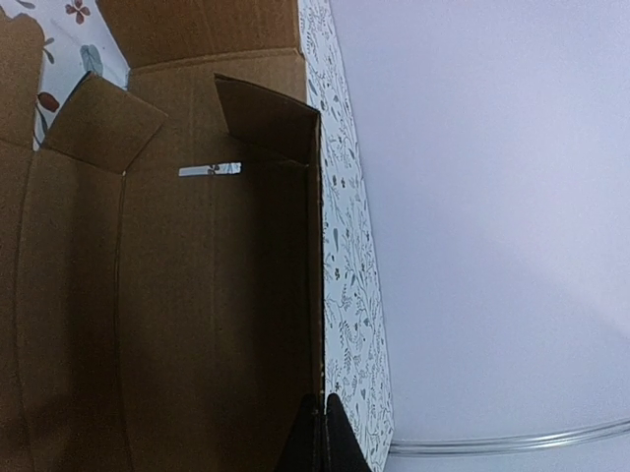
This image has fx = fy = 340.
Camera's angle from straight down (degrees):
68 degrees
